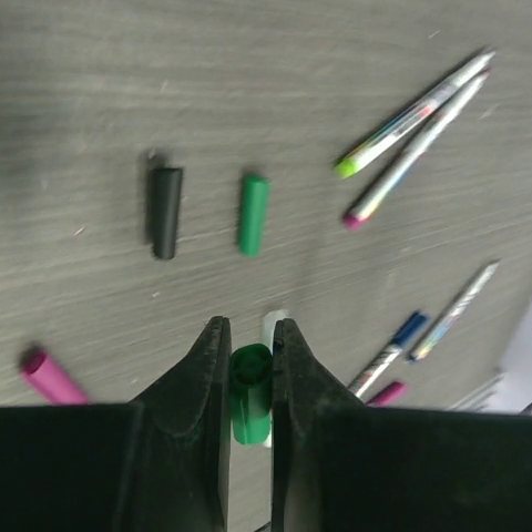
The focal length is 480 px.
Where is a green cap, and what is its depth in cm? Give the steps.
Pixel: (251, 359)
Edges: (251, 345), (251, 443)
Apparent span = 443 - 345 = 98 px
Real span ≈ 2.5 cm
Depth = focal length * real span / apparent span = 480 * 2.5 / 98 = 12.2 cm
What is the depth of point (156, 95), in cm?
18.3
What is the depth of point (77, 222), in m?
0.189
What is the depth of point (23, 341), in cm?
20.1
